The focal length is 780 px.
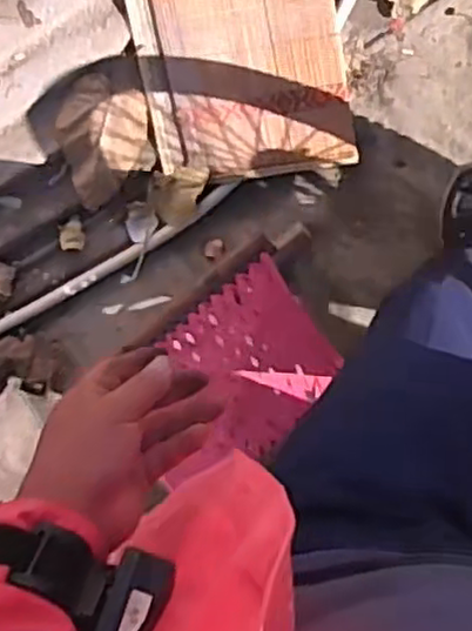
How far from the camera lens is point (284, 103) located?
47.35 inches

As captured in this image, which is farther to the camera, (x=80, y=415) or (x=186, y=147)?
(x=186, y=147)

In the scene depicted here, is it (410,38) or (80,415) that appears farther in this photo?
(410,38)

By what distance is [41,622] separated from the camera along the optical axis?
0.424 m

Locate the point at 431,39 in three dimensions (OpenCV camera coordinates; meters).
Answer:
(0.305, -0.434, 1.151)

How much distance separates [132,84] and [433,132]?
48.7cm

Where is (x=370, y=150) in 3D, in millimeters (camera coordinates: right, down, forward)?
(215, -265, 1215)

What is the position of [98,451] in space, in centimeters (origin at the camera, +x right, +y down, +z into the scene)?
(-8.1, 7.9, 50.5)

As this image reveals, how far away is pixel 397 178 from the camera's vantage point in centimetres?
120.9

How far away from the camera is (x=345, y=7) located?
44.81 inches

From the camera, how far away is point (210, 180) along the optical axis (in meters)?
1.270

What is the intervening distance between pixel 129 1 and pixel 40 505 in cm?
91.1

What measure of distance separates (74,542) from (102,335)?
941mm

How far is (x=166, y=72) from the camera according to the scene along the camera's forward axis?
120.4 centimetres

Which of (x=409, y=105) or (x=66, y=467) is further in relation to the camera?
(x=409, y=105)

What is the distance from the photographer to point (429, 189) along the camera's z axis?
1185mm

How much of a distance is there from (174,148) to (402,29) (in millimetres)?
413

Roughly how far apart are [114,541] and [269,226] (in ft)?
2.734

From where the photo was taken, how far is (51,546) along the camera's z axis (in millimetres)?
466

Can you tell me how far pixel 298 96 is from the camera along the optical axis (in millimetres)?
1189

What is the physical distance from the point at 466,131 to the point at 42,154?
68.5 centimetres
